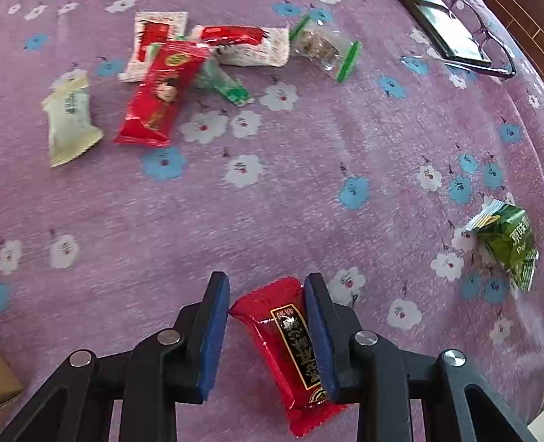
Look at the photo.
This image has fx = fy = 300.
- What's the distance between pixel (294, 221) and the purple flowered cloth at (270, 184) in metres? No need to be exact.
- about 0.02 metres
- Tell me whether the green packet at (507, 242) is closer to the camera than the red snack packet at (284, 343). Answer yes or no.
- no
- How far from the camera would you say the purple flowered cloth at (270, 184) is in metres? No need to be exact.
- about 0.15 metres
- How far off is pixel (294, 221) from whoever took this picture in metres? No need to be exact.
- about 0.15 metres
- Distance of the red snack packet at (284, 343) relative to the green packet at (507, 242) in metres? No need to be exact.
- about 0.14 metres
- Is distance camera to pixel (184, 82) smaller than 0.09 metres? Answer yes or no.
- no
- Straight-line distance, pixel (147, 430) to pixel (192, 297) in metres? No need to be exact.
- about 0.08 metres
